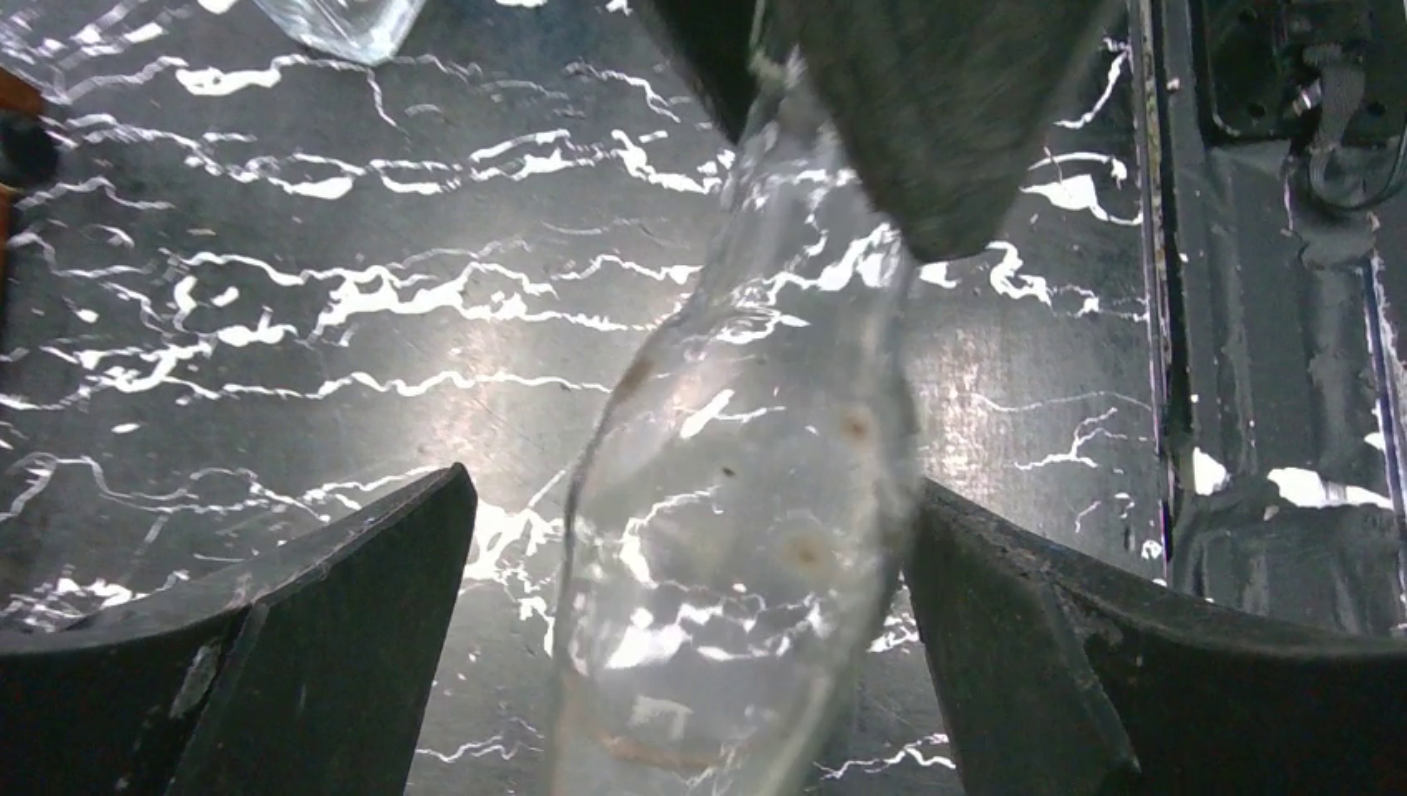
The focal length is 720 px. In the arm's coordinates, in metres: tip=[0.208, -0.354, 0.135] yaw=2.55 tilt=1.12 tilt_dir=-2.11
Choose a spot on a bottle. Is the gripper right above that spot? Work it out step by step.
Bottle: at (745, 493)
Going straight down, the gripper lands at: (678, 490)
Gap right in the image ≈ 0.015 m
Gap up in the image ≈ -0.007 m
Image right, in the arm's axes = (cos(yaw), sin(yaw)) = (cos(2.55), sin(2.55)) = (-0.830, 0.558)
Image up, in the arm's axes = (-sin(yaw), cos(yaw)) = (-0.558, -0.830)
Move = gap right × image right + gap up × image up = 0.015 × (-0.830, 0.558) + (-0.007) × (-0.558, -0.830) = (-0.009, 0.014) m
Goal = tip + move = (0.208, -0.354) + (-0.009, 0.014) = (0.199, -0.340) m
Distance to move = √((-0.009)² + 0.014²) = 0.017 m
Lined up (within 0.02 m)? 0.017 < 0.02, so yes
